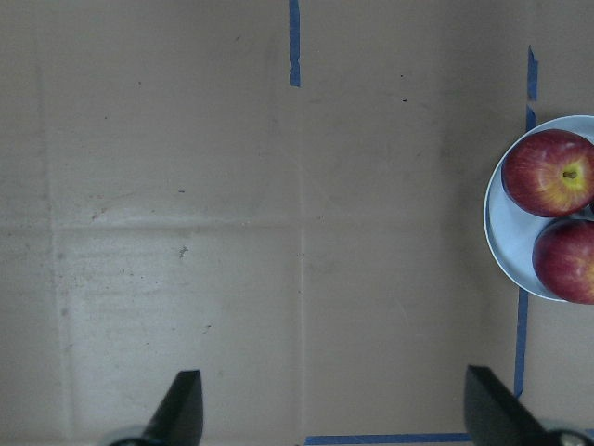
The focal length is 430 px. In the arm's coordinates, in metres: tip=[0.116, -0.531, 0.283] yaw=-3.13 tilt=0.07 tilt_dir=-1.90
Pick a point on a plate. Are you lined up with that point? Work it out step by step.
Plate: at (512, 229)
Where the gripper would land: (307, 270)
Gap right in the picture ≈ 0.206 m
Gap up in the picture ≈ 0.037 m
Picture right, in the arm's axes = (cos(yaw), sin(yaw)) = (cos(-3.13), sin(-3.13)) = (-1.000, -0.012)
Picture up, in the arm's axes = (-sin(yaw), cos(yaw)) = (0.012, -1.000)
Move = gap right * picture right + gap up * picture up = 0.206 * (-1.000, -0.012) + 0.037 * (0.012, -1.000) = (-0.206, -0.039) m
New position = tip + move = (0.116, -0.531) + (-0.206, -0.039) = (-0.090, -0.570) m
Distance to move = sqrt((-0.206)^2 + (-0.039)^2) = 0.210 m
Lined up (within 0.02 m)? 0.210 >= 0.02, so no
